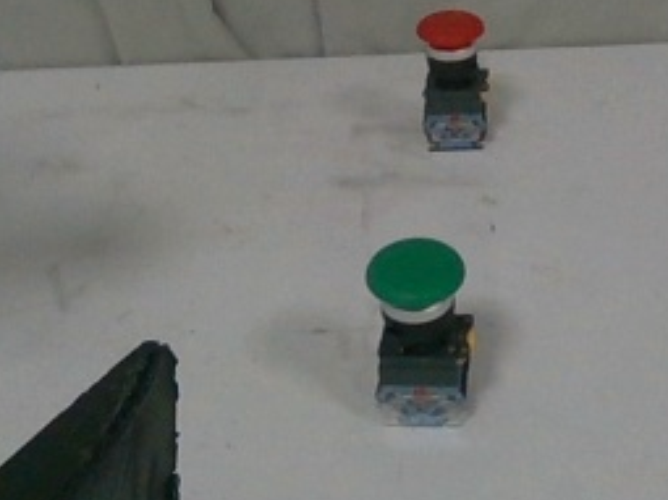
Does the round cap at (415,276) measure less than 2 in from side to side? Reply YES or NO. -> YES
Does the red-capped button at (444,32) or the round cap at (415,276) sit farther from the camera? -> the red-capped button
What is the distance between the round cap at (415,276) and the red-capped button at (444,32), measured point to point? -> approximately 0.210 m
